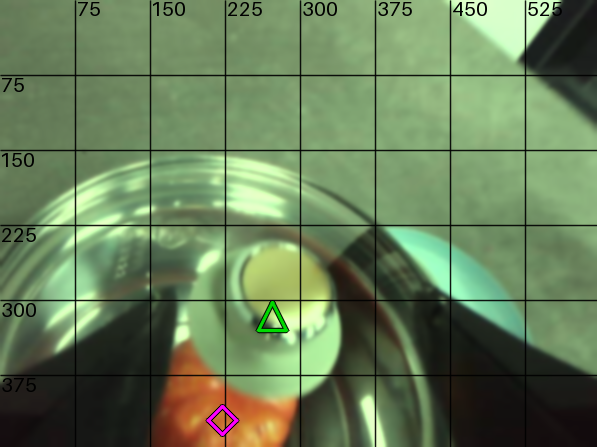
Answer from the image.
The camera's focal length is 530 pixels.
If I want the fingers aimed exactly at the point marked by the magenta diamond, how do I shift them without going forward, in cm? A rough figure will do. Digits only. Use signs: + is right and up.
(-4, -12)

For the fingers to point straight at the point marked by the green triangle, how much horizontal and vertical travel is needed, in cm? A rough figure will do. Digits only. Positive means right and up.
(-1, -5)

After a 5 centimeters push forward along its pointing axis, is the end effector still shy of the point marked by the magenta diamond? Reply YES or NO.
YES

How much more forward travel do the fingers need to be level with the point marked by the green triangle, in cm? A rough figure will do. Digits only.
6

